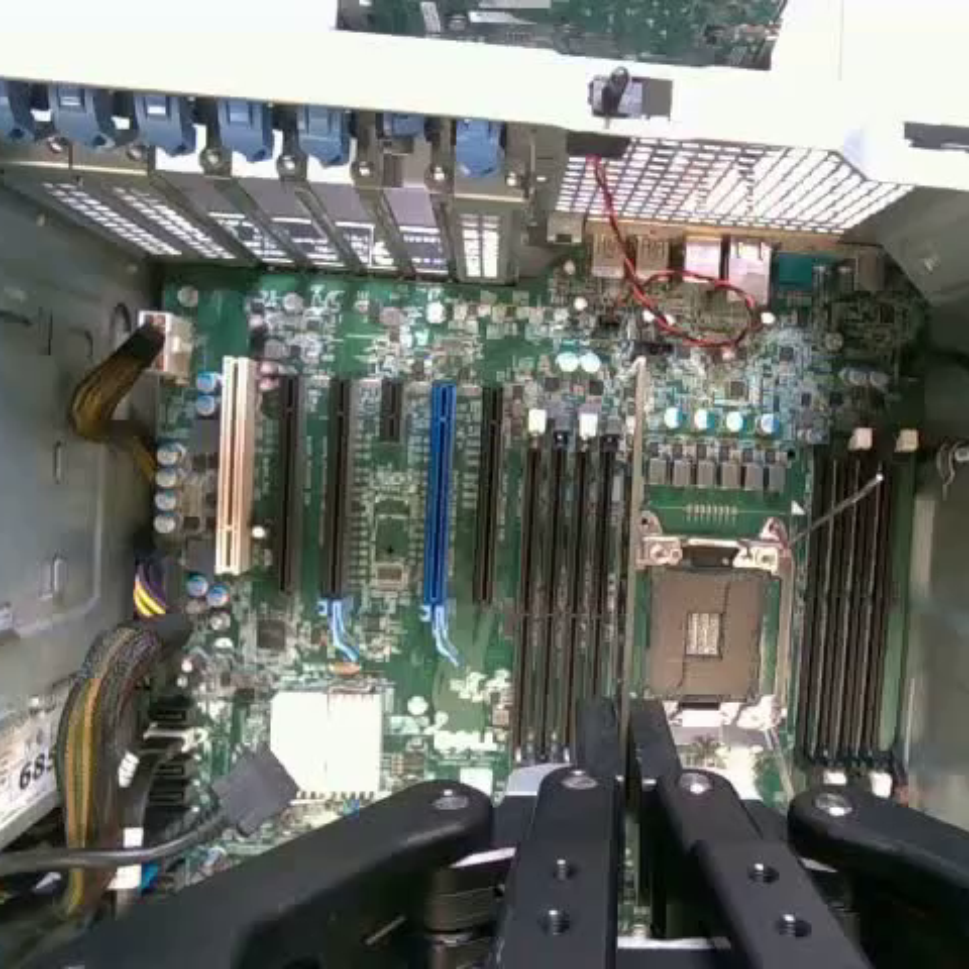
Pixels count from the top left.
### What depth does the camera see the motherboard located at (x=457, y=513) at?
In camera coordinates, the motherboard located at (x=457, y=513) has a depth of 0.332 meters.

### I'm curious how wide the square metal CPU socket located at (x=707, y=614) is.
The real-world width of the square metal CPU socket located at (x=707, y=614) is close to 0.048 meters.

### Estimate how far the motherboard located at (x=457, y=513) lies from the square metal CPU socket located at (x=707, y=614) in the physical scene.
As the crow flies, the square metal CPU socket located at (x=707, y=614) to the motherboard located at (x=457, y=513) is 0.116 meters.

